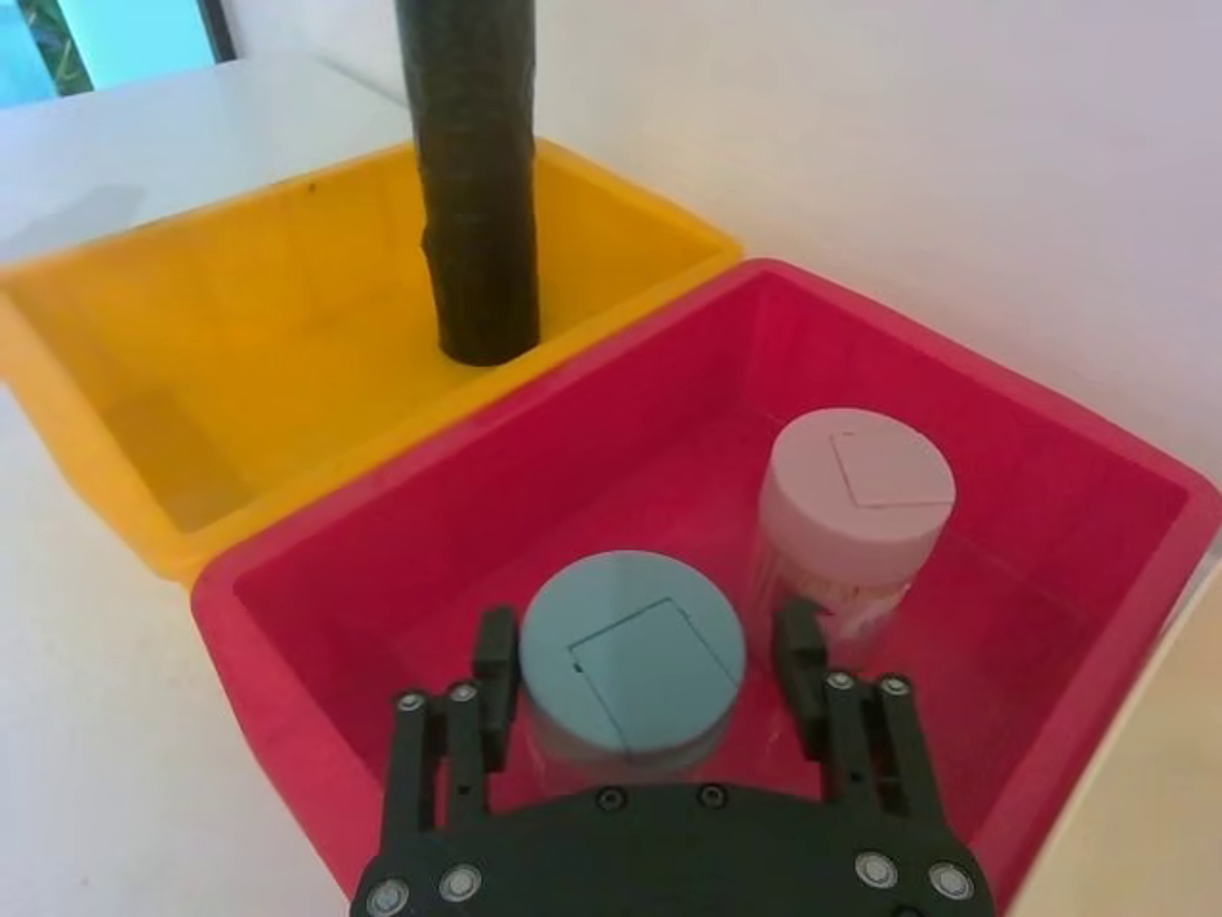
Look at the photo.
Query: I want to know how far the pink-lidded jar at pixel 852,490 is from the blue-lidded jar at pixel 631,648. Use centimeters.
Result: 7.9
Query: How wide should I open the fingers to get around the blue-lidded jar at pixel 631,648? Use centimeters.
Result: 5.0
